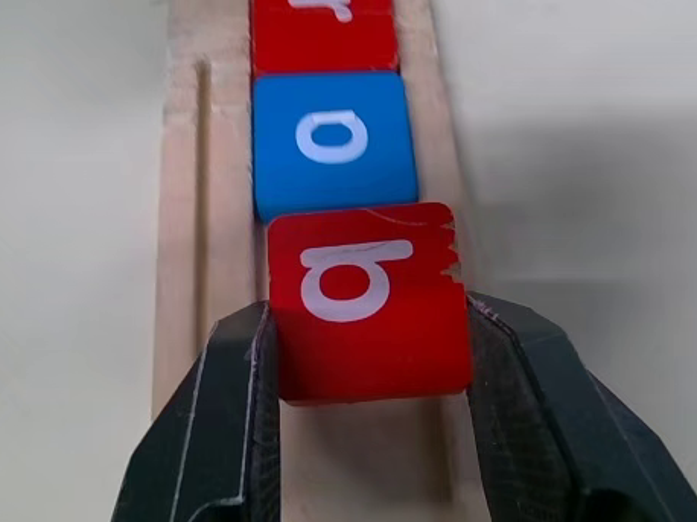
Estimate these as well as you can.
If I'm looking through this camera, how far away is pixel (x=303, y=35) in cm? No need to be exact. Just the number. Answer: 13
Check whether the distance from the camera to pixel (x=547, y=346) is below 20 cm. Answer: yes
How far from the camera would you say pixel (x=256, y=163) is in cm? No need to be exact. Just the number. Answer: 12
